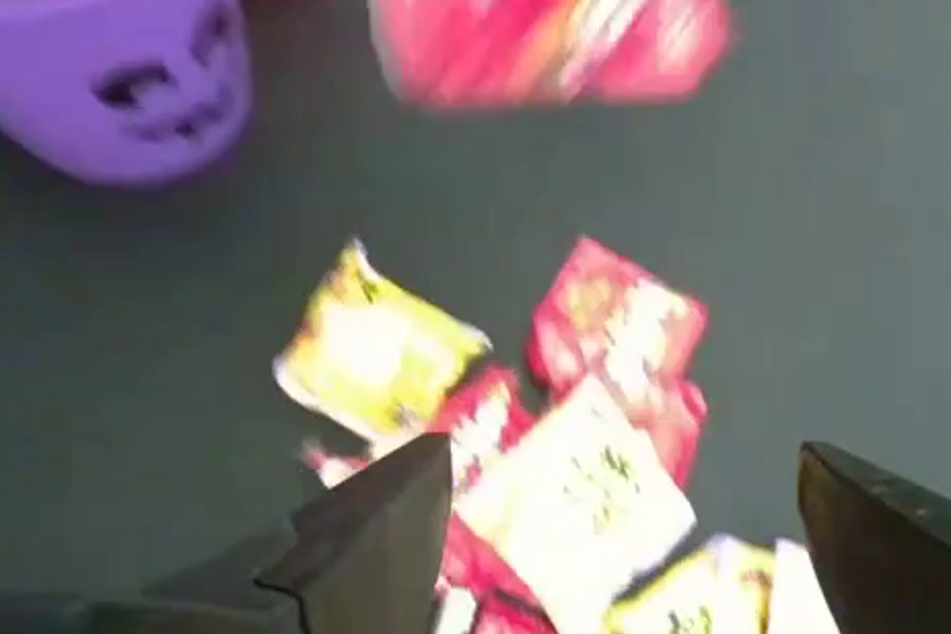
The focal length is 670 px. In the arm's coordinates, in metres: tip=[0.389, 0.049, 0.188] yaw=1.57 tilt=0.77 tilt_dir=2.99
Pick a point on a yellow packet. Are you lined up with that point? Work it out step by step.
Yellow packet: at (381, 353)
Where the gripper would land if it went straight down: (538, 559)
Gap right in the picture ≈ -0.070 m
Gap up in the picture ≈ 0.086 m
Picture right, in the arm's axes = (cos(yaw), sin(yaw)) = (cos(1.57), sin(1.57)) = (0.001, 1.000)
Picture up, in the arm's axes = (-sin(yaw), cos(yaw)) = (-1.000, 0.001)
Move = gap right × picture right + gap up × picture up = -0.070 × (0.001, 1.000) + 0.086 × (-1.000, 0.001) = (-0.086, -0.070) m
Goal = tip + move = (0.389, 0.049) + (-0.086, -0.070) = (0.303, -0.021) m
Distance to move = √((-0.086)² + (-0.070)²) = 0.111 m
Lined up (within 0.02 m)? 0.111 ≥ 0.02, so no
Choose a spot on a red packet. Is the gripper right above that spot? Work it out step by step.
Red packet: at (614, 322)
Where the gripper would land if it went straight down: (538, 559)
Gap right in the picture ≈ 0.036 m
Gap up in the picture ≈ 0.112 m
Picture right, in the arm's axes = (cos(yaw), sin(yaw)) = (cos(1.57), sin(1.57)) = (0.001, 1.000)
Picture up, in the arm's axes = (-sin(yaw), cos(yaw)) = (-1.000, 0.001)
Move = gap right × picture right + gap up × picture up = 0.036 × (0.001, 1.000) + 0.112 × (-1.000, 0.001) = (-0.112, 0.036) m
Goal = tip + move = (0.389, 0.049) + (-0.112, 0.036) = (0.277, 0.085) m
Distance to move = √((-0.112)² + 0.036²) = 0.118 m
Lined up (within 0.02 m)? 0.118 ≥ 0.02, so no
